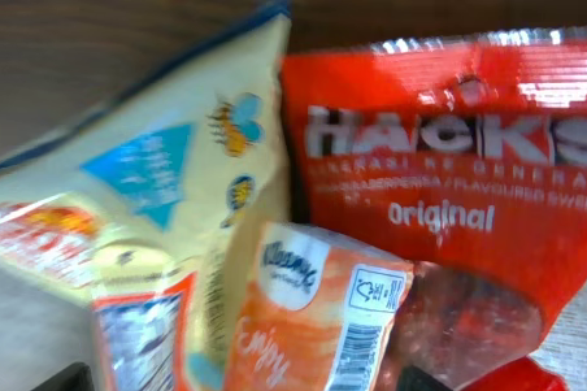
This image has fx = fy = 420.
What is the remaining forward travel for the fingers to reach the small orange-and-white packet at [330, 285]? 1.4 in
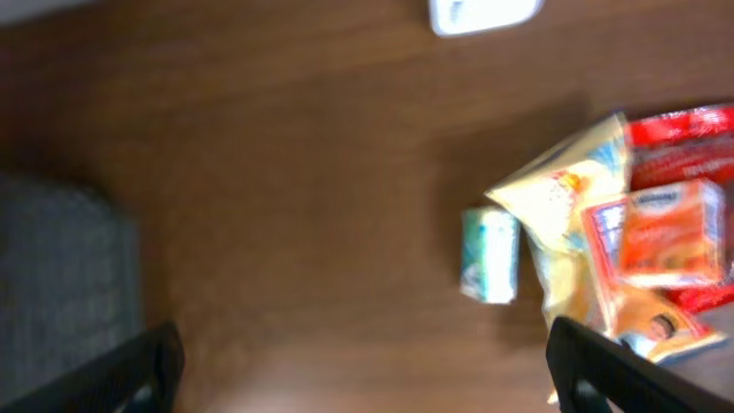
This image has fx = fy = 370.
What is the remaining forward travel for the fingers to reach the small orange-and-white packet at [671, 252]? 5.6 in
